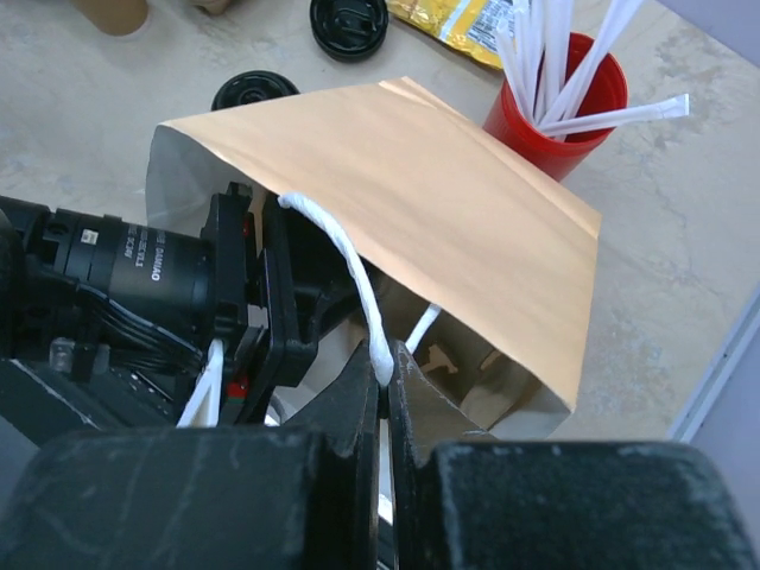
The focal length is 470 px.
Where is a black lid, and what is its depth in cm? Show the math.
Position in the image: (349, 29)
Edge pixels: (312, 30), (385, 30)
Size in the image = 385 - 312 = 73 px
True size ≈ 8.2 cm
Depth = focal length · true size / size in the image = 470 · 8.2 / 73 = 52.8 cm
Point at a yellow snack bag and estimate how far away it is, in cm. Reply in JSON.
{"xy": [463, 24], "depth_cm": 54.2}
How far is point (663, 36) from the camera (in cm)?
58.0
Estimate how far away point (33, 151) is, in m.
0.525
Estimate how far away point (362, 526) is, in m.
0.061
